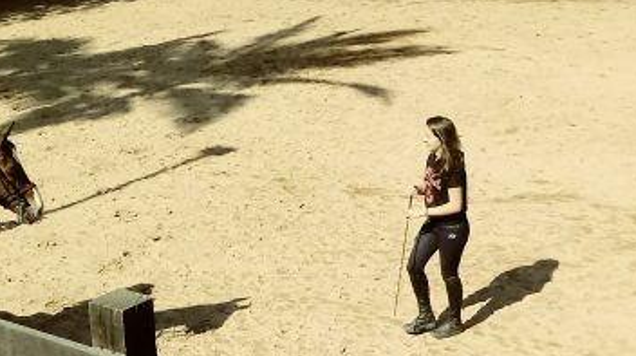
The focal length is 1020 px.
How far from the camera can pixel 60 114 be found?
16.1m

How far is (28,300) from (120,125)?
657 centimetres

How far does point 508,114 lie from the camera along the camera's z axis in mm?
15287

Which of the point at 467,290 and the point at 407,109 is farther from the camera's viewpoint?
the point at 407,109

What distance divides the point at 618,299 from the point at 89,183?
651 cm

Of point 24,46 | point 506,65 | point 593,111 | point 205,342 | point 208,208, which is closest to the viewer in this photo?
point 205,342

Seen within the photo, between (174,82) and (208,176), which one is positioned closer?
(208,176)

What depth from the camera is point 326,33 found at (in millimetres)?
21586

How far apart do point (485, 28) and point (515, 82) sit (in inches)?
183

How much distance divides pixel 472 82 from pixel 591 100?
6.63 feet

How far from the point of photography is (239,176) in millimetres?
12824

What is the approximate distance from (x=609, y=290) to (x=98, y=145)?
7644 mm

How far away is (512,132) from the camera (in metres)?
14.4

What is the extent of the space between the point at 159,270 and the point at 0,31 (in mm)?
15729

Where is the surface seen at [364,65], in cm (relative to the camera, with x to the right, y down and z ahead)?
(80, -202, 1859)

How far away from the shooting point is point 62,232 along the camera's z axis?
10944 millimetres

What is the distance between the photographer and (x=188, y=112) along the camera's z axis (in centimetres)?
1599

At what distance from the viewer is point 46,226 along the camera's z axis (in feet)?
36.6

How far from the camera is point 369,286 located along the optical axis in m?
9.53

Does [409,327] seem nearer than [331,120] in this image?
Yes

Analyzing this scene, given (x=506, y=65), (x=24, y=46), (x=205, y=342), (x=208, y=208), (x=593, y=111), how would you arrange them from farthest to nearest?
(x=24, y=46)
(x=506, y=65)
(x=593, y=111)
(x=208, y=208)
(x=205, y=342)

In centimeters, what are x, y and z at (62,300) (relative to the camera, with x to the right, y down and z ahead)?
(-233, 112, 910)

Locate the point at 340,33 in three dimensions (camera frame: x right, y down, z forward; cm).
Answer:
(45, -302, 2150)
